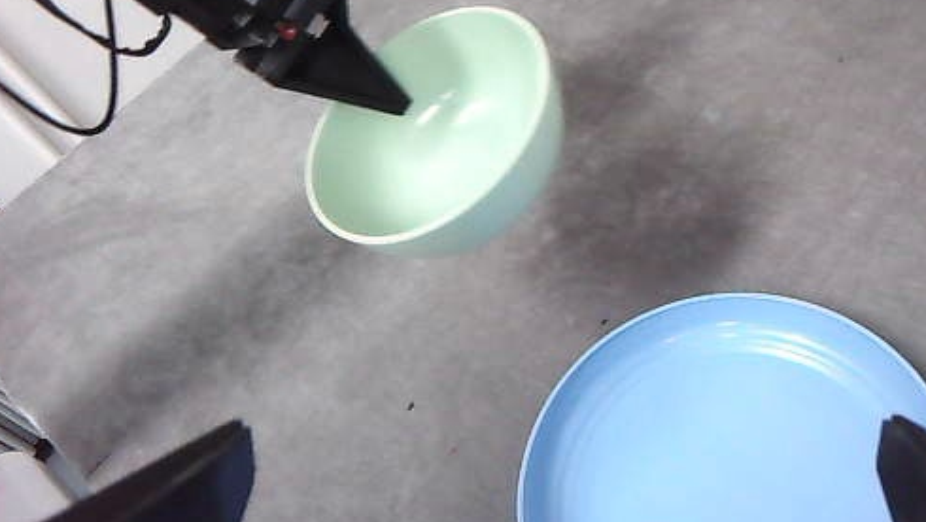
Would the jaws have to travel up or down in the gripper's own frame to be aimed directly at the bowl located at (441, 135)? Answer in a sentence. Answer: To aim directly at the bowl located at (441, 135), the end effector must shift, in its own frame, down.
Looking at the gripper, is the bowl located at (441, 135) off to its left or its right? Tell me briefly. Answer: Hmm, left.
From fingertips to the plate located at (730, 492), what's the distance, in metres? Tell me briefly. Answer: About 0.302 m from the plate.
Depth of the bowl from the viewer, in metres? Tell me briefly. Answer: Estimated at 0.476 m.
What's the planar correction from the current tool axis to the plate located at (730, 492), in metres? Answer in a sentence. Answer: Move the gripper 0.077 m right and 0.183 m down.
